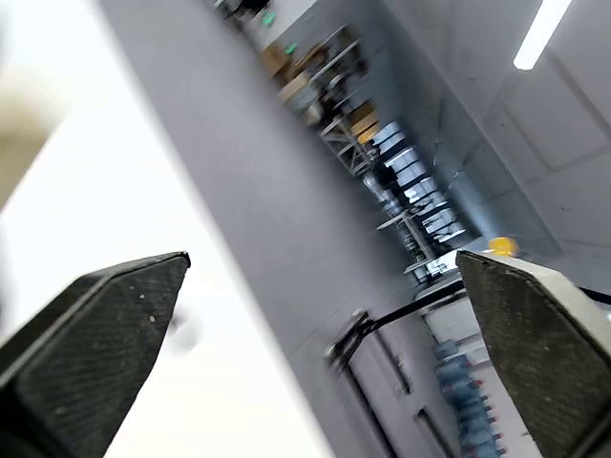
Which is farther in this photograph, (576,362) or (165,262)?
(165,262)

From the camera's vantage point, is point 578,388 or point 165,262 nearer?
point 578,388

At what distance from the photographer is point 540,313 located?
2.46 inches

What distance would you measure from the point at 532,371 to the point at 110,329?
0.315 ft

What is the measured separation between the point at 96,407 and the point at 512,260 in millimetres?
104

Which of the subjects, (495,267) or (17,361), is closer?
(17,361)

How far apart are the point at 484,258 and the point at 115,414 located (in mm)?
103

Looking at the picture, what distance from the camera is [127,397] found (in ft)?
0.235

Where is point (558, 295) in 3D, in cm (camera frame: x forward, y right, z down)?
(6.1, 5.1, 1.1)

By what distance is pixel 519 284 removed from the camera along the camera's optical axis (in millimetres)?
68

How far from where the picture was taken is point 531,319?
0.215ft

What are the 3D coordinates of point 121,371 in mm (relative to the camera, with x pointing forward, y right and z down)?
(69, -46, 31)

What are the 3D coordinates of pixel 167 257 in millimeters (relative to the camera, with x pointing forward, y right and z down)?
(87, -44, 4)

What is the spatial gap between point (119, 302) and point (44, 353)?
0.059 feet

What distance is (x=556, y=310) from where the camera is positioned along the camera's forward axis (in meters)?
0.059

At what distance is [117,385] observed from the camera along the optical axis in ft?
0.223

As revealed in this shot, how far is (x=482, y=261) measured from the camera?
84 millimetres

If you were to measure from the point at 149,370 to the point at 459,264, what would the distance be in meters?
0.101

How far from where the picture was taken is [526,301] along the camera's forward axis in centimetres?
6.7

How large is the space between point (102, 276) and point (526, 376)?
100mm

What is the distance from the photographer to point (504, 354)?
0.076m
